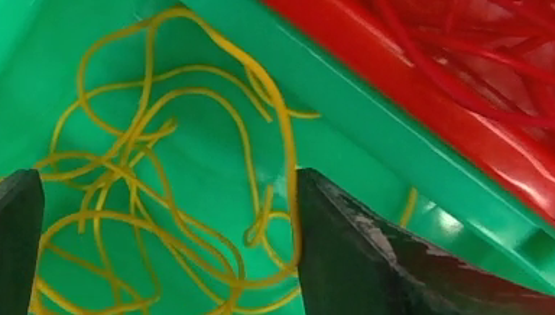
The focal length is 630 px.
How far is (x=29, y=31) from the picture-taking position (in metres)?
0.136

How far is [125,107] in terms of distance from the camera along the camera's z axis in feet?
0.687

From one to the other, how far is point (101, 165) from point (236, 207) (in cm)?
4.9

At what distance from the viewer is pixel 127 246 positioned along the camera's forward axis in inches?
8.45

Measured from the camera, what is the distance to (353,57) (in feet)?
0.409

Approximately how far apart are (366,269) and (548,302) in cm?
2.5

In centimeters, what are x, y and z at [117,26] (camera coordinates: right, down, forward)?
(-4.5, -3.6, 16.7)

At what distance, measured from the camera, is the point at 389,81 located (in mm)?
125

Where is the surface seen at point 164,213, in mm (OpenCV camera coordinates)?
(-41, 20, 222)

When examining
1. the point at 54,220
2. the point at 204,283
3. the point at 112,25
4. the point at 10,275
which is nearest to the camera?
the point at 10,275

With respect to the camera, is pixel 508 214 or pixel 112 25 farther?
pixel 112 25

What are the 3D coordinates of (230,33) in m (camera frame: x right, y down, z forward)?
(-0.010, -0.025, 0.128)

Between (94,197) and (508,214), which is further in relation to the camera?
(94,197)

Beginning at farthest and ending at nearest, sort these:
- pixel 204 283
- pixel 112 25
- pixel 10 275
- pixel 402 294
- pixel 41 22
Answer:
1. pixel 204 283
2. pixel 112 25
3. pixel 41 22
4. pixel 10 275
5. pixel 402 294

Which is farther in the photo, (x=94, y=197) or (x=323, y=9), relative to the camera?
(x=94, y=197)

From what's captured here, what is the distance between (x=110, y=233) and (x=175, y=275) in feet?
0.093

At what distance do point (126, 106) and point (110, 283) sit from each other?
0.059 meters

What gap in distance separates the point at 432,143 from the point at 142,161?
11.6cm

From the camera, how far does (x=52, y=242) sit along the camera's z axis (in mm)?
192

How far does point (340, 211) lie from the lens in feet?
0.383

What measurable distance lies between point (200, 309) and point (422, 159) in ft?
0.391

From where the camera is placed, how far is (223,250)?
226mm

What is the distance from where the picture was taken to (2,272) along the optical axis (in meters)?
0.108
